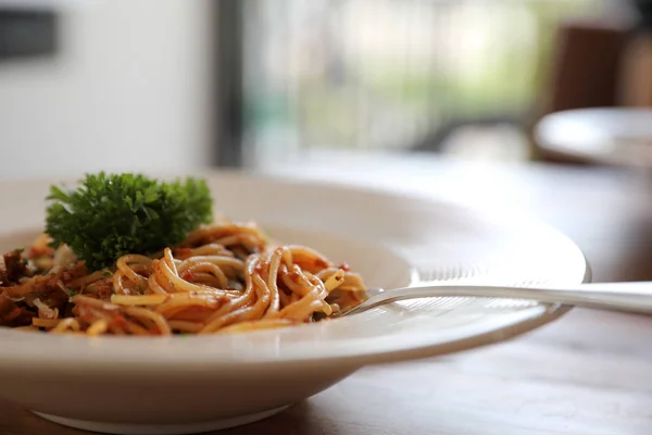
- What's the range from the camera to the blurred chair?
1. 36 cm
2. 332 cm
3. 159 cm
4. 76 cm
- 2. 332 cm
